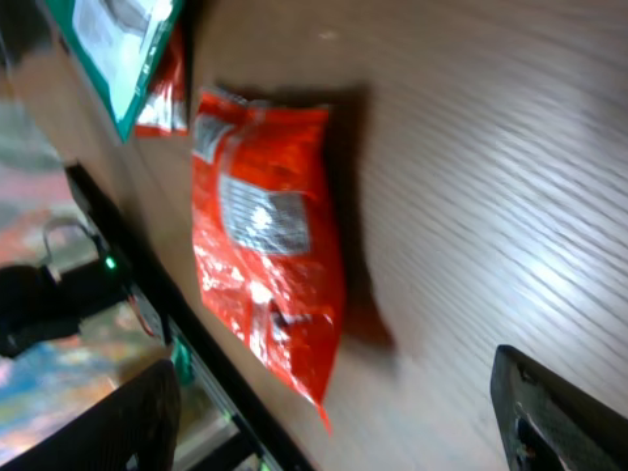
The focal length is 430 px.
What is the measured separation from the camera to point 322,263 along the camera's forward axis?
178 millimetres

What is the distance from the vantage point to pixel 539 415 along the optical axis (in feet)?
0.237

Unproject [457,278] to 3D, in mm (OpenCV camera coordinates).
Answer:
(52, 15, 152)

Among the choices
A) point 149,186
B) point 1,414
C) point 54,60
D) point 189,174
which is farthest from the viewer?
point 1,414

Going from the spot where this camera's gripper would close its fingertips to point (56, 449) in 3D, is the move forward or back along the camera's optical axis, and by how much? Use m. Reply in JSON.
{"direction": "back", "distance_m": 0.036}

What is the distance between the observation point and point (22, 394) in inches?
57.70

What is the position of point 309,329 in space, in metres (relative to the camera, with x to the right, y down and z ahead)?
(-0.002, 0.041, 0.189)

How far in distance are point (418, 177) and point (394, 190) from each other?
1.3 cm

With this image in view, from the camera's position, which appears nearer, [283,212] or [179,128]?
[283,212]

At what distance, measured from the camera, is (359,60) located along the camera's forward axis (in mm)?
147

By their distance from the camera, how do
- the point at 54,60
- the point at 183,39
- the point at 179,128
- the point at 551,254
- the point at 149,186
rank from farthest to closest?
the point at 54,60 → the point at 149,186 → the point at 179,128 → the point at 183,39 → the point at 551,254

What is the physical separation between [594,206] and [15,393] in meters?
1.803

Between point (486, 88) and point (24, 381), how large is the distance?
175.8cm

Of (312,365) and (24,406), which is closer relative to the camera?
(312,365)

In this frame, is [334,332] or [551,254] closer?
[551,254]

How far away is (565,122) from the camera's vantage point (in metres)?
0.104

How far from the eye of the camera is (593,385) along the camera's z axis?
0.415 feet

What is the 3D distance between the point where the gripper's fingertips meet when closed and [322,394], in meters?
0.115

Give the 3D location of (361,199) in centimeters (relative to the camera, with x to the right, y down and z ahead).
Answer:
(2.0, -1.5, 17.4)

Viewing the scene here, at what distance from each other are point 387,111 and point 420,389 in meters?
0.125

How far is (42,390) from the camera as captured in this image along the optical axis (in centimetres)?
151.2

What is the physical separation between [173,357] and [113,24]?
13.78 inches

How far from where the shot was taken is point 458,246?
0.146m

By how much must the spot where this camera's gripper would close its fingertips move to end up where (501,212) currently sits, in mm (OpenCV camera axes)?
(55, -41, 33)

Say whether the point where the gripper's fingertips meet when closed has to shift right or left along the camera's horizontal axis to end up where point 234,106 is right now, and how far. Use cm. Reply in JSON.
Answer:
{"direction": "left", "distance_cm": 3.8}

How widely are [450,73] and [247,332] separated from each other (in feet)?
0.498

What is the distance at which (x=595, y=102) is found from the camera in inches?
3.82
